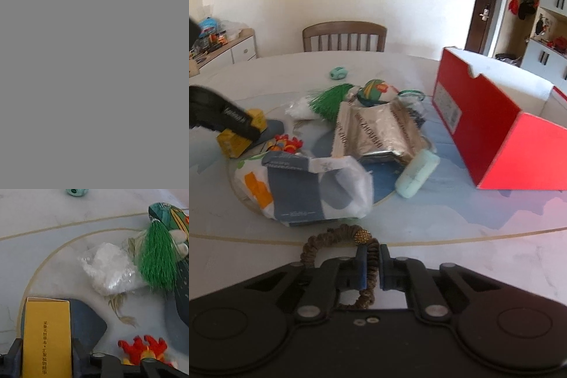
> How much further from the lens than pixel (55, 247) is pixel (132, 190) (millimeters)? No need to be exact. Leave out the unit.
110
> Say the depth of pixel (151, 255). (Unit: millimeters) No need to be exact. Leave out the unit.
203
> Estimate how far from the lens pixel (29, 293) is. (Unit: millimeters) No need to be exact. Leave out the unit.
198
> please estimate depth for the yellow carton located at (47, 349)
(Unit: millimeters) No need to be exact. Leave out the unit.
133
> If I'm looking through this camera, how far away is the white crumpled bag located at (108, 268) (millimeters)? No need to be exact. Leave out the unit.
197
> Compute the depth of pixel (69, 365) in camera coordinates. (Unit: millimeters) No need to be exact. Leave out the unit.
127
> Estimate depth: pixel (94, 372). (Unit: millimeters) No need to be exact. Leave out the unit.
102
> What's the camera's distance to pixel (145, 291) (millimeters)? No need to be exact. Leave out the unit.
222
